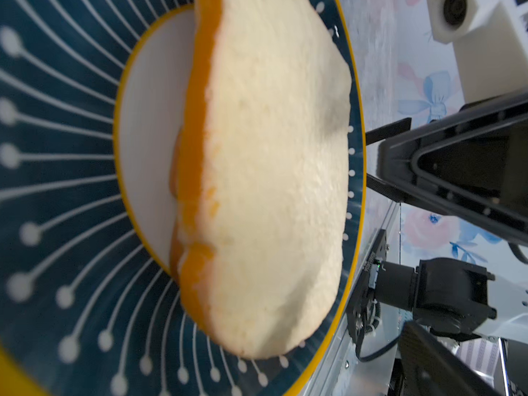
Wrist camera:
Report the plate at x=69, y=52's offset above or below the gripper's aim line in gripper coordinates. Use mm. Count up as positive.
90

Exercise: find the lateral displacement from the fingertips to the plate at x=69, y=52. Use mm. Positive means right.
-59

